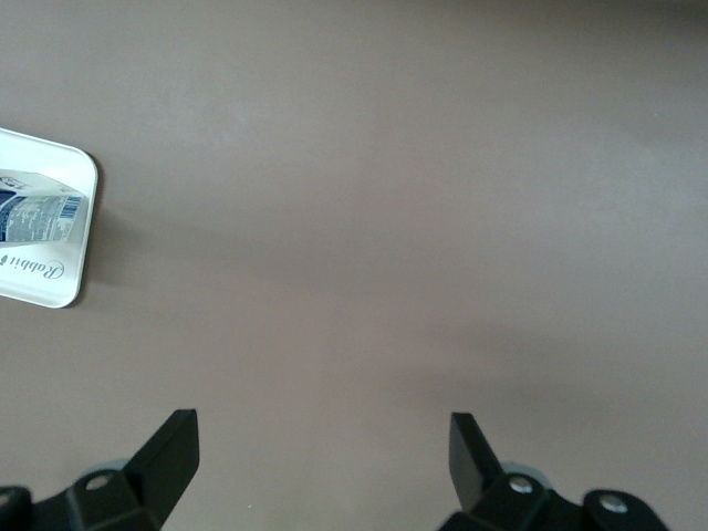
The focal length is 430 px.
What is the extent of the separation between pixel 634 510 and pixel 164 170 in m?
0.59

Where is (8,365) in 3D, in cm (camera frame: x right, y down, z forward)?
(-50.0, 14.1, 60.8)

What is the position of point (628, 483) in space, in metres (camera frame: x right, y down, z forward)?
(0.396, 0.316, 0.617)

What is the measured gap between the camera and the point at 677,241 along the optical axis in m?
0.57

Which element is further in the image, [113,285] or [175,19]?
[113,285]

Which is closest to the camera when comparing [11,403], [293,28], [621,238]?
[293,28]

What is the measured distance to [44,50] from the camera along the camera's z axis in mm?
542

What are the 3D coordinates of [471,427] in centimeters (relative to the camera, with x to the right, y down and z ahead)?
(3.6, 5.0, 13.3)

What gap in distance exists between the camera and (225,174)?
563mm

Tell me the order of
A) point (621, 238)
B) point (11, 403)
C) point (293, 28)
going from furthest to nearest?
point (11, 403) → point (621, 238) → point (293, 28)

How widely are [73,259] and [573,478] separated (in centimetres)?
77.2

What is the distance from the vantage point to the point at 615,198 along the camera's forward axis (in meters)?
0.56

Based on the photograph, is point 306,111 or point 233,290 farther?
point 233,290

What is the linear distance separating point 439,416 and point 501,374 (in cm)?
10.6

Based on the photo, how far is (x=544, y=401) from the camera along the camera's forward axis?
60.4cm

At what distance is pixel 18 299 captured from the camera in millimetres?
590

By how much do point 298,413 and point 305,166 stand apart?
34.6 centimetres

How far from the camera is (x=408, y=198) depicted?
1.852 feet

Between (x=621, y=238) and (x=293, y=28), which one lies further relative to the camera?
(x=621, y=238)

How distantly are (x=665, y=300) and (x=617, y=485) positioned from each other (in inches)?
10.95

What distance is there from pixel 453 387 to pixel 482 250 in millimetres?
198

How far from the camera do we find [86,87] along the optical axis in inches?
21.59

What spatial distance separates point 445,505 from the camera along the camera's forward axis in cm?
63.2
